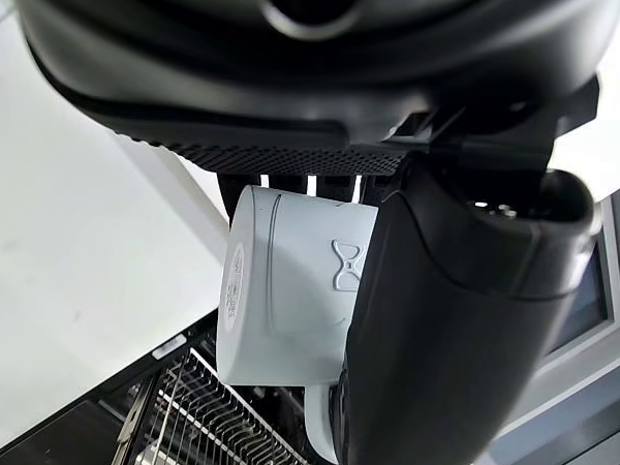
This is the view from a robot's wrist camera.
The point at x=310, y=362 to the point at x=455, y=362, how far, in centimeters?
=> 4.9
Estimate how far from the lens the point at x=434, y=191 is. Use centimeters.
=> 5.6
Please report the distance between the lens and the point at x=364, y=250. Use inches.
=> 3.9
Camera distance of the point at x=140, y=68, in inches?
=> 1.9
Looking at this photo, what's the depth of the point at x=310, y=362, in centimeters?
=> 9.7
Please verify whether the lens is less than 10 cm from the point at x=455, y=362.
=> yes
